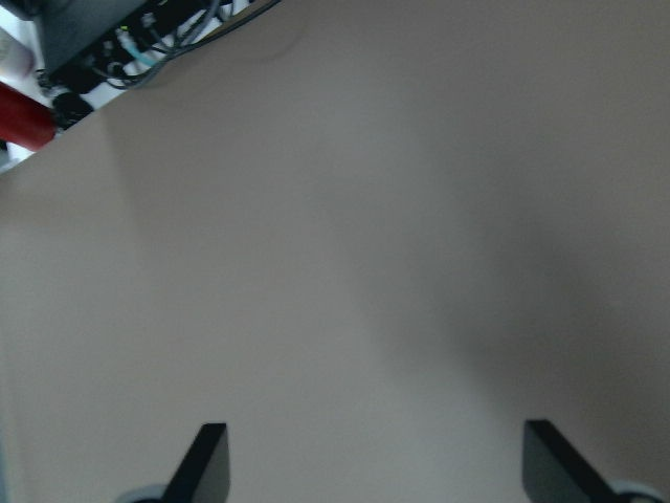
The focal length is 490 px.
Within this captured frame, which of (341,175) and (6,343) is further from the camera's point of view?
(6,343)

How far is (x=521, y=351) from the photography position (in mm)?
362

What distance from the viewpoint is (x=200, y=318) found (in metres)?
0.482

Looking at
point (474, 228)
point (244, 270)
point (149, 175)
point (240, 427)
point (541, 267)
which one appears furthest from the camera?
point (149, 175)

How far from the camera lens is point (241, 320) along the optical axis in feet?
1.525

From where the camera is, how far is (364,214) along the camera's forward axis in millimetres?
443

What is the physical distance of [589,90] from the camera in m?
0.385

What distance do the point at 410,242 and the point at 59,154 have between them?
0.484m

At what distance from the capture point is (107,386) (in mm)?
508

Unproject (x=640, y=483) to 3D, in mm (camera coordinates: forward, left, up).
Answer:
(306, -193, -145)

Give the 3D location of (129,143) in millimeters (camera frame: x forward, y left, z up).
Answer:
(571, 242, 130)

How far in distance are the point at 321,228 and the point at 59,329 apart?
0.336m

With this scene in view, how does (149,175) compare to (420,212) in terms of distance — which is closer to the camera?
(420,212)

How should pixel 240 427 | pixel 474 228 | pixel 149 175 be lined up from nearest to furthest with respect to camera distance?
1. pixel 474 228
2. pixel 240 427
3. pixel 149 175

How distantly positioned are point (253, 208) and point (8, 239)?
1.204ft

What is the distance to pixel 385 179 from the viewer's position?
0.443m

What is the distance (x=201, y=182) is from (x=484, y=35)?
0.310 meters

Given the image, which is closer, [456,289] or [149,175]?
[456,289]

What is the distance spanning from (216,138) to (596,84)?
0.360 meters

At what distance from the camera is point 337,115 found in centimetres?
47.5

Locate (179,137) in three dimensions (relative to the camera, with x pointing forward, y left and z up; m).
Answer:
(0.539, 0.173, 0.129)

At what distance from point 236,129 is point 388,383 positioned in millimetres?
302

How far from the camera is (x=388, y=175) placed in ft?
1.451
